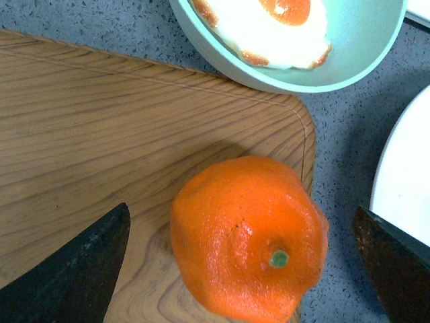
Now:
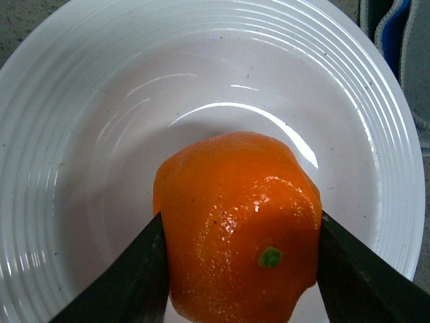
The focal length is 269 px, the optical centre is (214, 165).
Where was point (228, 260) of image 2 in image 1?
moved
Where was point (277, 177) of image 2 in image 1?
moved
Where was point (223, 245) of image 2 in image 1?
moved
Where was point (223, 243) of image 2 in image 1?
moved
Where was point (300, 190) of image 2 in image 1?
moved
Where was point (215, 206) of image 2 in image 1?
moved
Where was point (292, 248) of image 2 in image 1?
moved
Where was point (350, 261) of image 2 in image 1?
on the gripper
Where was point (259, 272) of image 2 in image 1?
moved
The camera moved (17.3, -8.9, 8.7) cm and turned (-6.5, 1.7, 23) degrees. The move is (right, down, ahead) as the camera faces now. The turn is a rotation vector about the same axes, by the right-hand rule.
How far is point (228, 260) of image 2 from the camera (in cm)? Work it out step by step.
In image 1: it moved, so can't triangulate
Depth by eye ≈ 7.4 cm
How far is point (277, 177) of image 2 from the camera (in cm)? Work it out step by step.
In image 1: it moved, so can't triangulate
Depth by eye ≈ 7.8 cm
